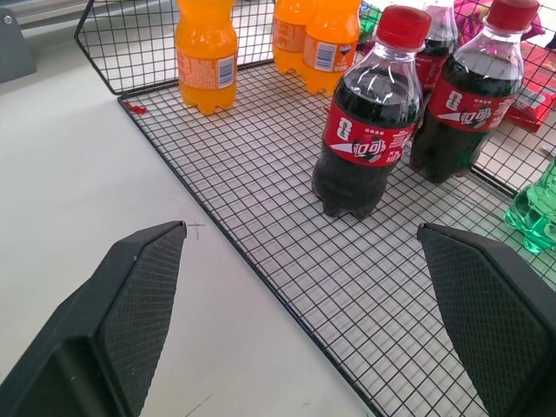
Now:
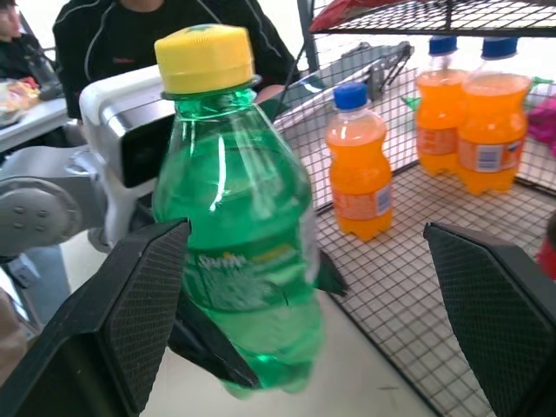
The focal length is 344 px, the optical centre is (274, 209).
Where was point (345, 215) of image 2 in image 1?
[187, 82]
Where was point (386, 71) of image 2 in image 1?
out of view
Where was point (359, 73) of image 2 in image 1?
out of view
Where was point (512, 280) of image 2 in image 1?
on the gripper
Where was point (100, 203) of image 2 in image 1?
out of view
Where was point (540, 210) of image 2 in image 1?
hidden
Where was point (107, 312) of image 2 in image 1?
on the gripper
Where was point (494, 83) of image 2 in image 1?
out of view
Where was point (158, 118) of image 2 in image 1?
out of view
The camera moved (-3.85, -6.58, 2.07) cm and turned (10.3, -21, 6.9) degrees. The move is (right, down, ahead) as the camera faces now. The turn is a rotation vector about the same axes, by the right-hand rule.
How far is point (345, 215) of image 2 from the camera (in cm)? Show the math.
Same point in image 1: (187, 82)
Lens distortion: small
Corrected for the turn = (187, 82) rotated by (-10.3, 21, -6.9) degrees = (306, 155)
Parallax in y = 155 - 215 = -60 px
Pixels from centre = 155 - 209 = -54 px
Depth = (focal length × move down - pixels from centre × move ahead) / parallax = (344 × (-6.58) - (-54) × 2.07) / (-60) = (-2263.52 - (-111.78)) / (-60) = -2151.74 / (-60) = 35.9 cm
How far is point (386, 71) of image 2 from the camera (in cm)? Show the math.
Same point in image 1: out of view, so can't triangulate
Depth ≈ 65.6 cm
